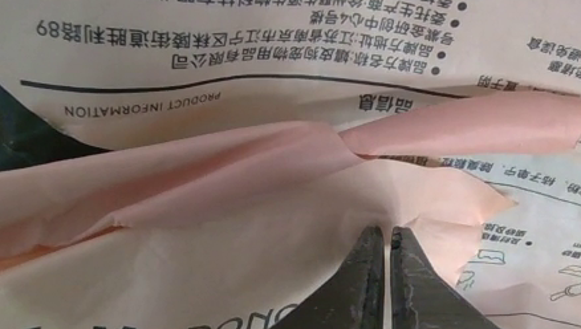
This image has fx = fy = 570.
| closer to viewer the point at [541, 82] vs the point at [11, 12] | the point at [11, 12] |
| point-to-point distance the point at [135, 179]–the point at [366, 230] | 54 mm |
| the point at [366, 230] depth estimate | 140 mm |
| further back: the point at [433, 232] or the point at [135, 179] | the point at [433, 232] |
